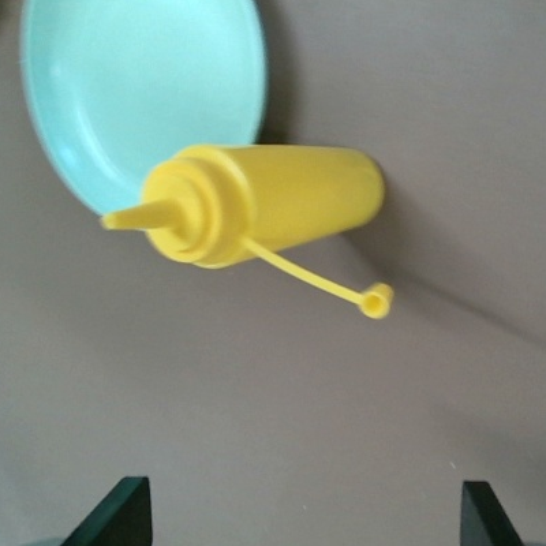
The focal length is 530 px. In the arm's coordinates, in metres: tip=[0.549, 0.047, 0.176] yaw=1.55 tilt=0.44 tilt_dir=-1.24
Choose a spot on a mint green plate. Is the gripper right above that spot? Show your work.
Mint green plate: at (146, 59)
Where the gripper would land: (443, 328)
Gap right in the image ≈ -0.208 m
Gap up in the image ≈ 0.167 m
Image right, in the arm's axes = (cos(yaw), sin(yaw)) = (cos(1.55), sin(1.55)) = (0.021, 1.000)
Image up, in the arm's axes = (-sin(yaw), cos(yaw)) = (-1.000, 0.021)
Move = gap right * image right + gap up * image up = -0.208 * (0.021, 1.000) + 0.167 * (-1.000, 0.021) = (-0.171, -0.204) m
Goal = tip + move = (0.549, 0.047) + (-0.171, -0.204) = (0.378, -0.157) m
Distance to move = sqrt((-0.171)^2 + (-0.204)^2) = 0.266 m
Lined up (within 0.02 m)? 0.266 >= 0.02, so no
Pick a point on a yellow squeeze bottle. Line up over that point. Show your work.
Yellow squeeze bottle: at (220, 208)
Where the gripper would land: (443, 328)
Gap right in the image ≈ -0.048 m
Gap up in the image ≈ 0.084 m
Image right, in the arm's axes = (cos(yaw), sin(yaw)) = (cos(1.55), sin(1.55)) = (0.021, 1.000)
Image up, in the arm's axes = (-sin(yaw), cos(yaw)) = (-1.000, 0.021)
Move = gap right * image right + gap up * image up = -0.048 * (0.021, 1.000) + 0.084 * (-1.000, 0.021) = (-0.085, -0.046) m
Goal = tip + move = (0.549, 0.047) + (-0.085, -0.046) = (0.464, 0.001) m
Distance to move = sqrt((-0.085)^2 + (-0.046)^2) = 0.097 m
Lined up before the move (within 0.02 m)? 0.097 >= 0.02, so no
